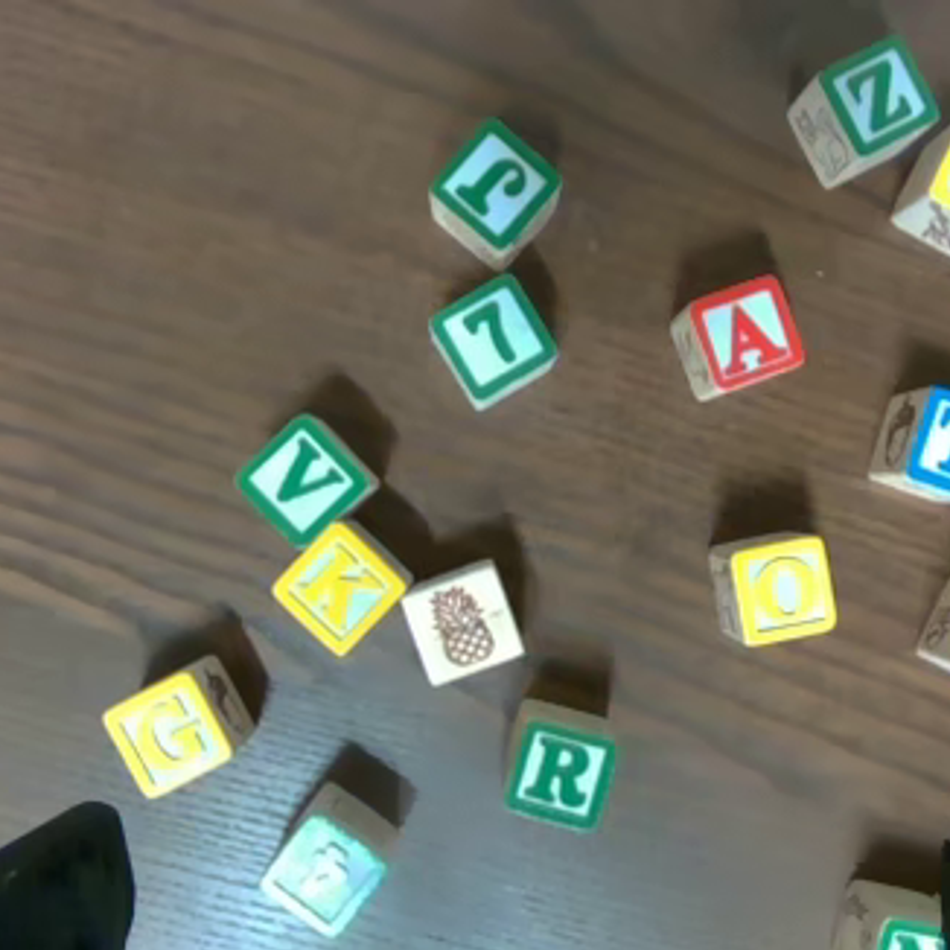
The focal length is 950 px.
> If you stood opposite the camera facing the lens, which side is the red-edged cube seen at [732, 330] on, left or right?
Left.
> Reading across the image the way English is read, which one comes earlier, the pineapple drawing or the red-edged cube seen at [732, 330]?
The pineapple drawing.
